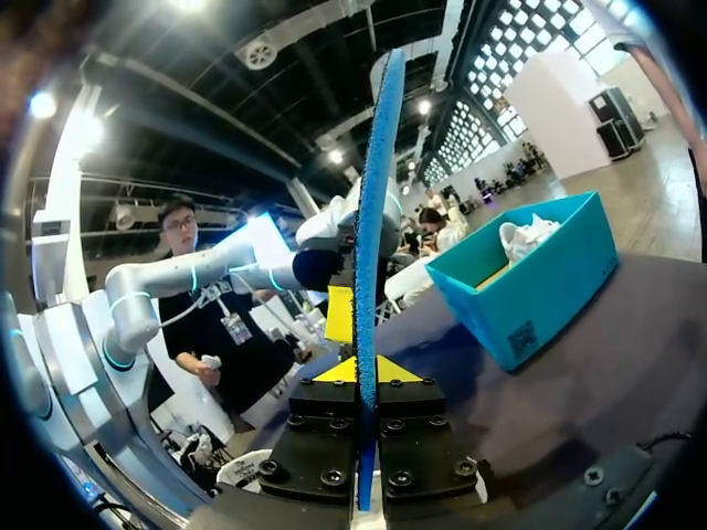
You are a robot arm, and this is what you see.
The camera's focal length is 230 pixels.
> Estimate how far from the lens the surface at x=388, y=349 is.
24.2 in from the camera.
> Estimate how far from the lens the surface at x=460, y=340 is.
17.2 in from the camera.
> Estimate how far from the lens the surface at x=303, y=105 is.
175.5 in from the camera.
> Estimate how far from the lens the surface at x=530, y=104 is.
135.5 in from the camera.
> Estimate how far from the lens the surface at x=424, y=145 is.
288.8 in from the camera.
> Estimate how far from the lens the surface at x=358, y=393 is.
3.3 in from the camera.
